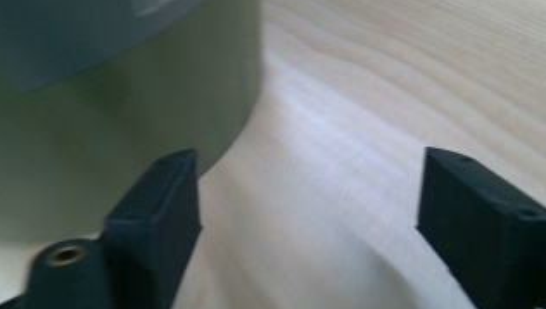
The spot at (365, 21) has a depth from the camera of 0.187m.
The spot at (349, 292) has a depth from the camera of 0.114m.
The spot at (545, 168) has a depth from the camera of 0.131m.
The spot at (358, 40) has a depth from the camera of 0.179m.
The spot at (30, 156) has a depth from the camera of 0.097m.
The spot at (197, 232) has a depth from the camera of 0.093m.
